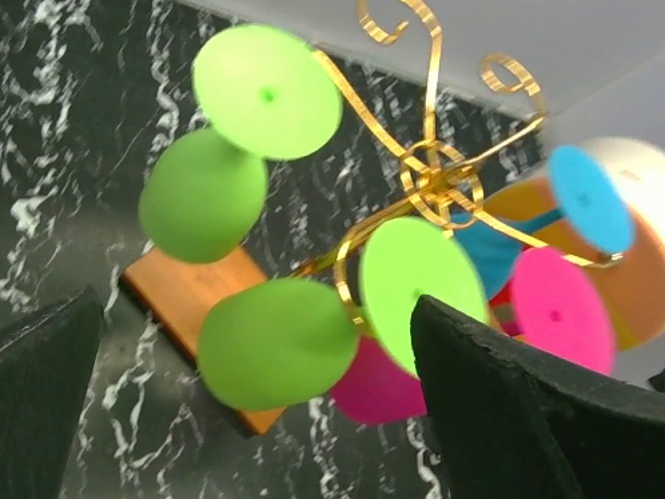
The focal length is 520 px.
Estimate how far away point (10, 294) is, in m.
0.47
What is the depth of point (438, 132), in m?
0.84
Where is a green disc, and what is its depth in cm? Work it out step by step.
Pixel: (265, 94)
Edge pixels: (224, 31), (306, 154)
Span in the image = sqrt((306 - 224)**2 + (154 - 31)**2) = 148 px
Actual span ~ 7.4 cm
Depth = focal length * actual span / span in the image = 520 * 7.4 / 148 = 26.0 cm
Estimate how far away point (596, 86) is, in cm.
94.1
